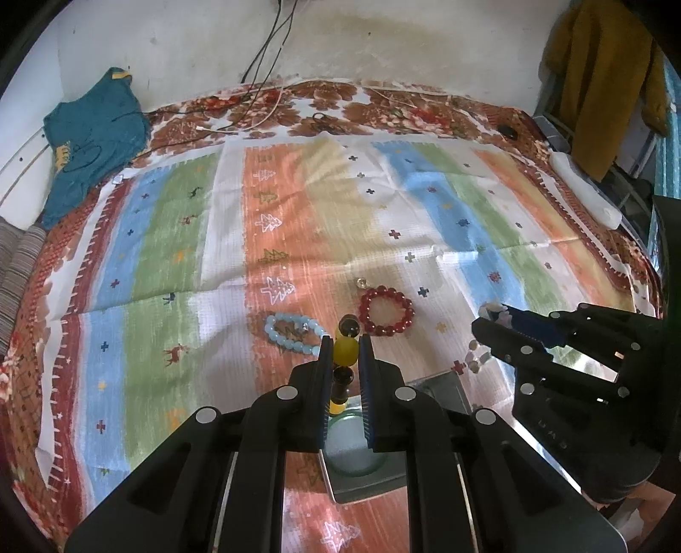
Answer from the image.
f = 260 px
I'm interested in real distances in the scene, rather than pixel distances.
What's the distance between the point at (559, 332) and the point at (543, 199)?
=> Approx. 728 mm
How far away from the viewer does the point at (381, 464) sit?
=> Approx. 217 mm
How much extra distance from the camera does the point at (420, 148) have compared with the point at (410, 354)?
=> Approx. 317 mm
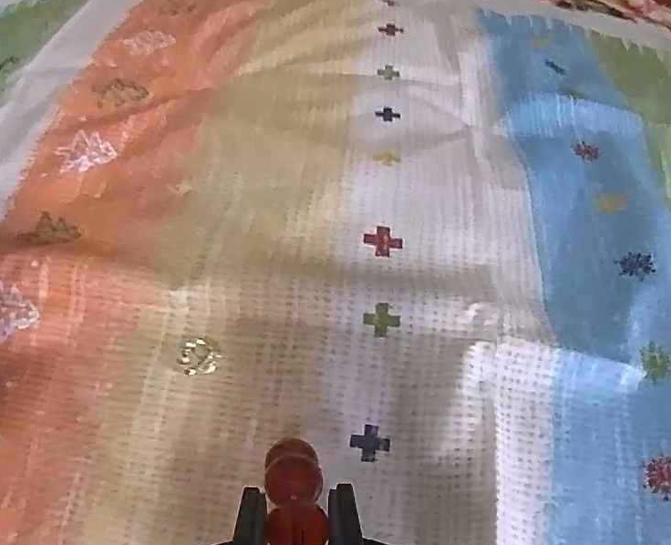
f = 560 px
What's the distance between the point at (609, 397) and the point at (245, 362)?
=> Approx. 169 mm
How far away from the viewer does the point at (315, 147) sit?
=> Approx. 335 mm
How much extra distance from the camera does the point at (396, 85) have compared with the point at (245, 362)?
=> Approx. 141 mm
